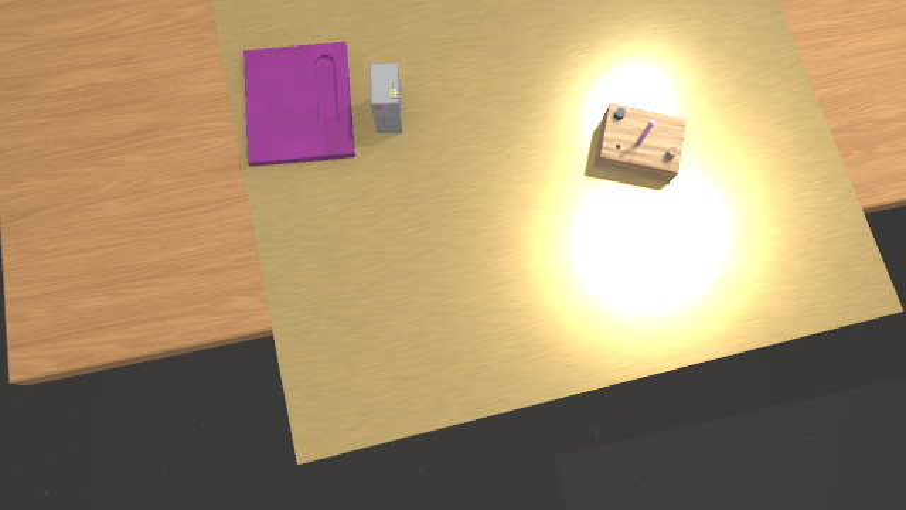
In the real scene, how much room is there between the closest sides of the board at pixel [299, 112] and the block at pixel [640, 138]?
21.3 cm
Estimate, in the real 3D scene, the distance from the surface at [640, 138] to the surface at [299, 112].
29.8 cm
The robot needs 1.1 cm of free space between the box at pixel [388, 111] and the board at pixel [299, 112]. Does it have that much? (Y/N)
Y
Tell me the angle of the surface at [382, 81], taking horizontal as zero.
0°
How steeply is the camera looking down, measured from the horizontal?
75°
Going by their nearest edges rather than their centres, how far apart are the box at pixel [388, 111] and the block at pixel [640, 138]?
17.4 cm
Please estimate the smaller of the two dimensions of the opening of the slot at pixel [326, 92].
1.9 cm
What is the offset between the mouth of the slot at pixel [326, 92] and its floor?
0.4 cm
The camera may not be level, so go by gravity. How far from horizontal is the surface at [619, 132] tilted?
0°
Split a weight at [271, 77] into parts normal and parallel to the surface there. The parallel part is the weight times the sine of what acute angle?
0°
